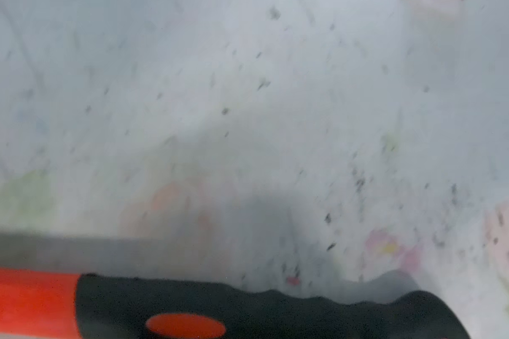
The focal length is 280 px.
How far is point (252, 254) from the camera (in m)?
0.12
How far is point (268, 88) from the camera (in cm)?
12.6
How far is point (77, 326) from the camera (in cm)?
8.8
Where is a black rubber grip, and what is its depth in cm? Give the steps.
Location: (281, 329)
Opposite edges: (76, 314), (469, 337)
Span in the image = √((469 - 76)² + (337 - 314)²) = 394 px
True span ≈ 13.7 cm
Depth = focal length × true span / span in the image = 280 × 13.7 / 394 = 9.7 cm
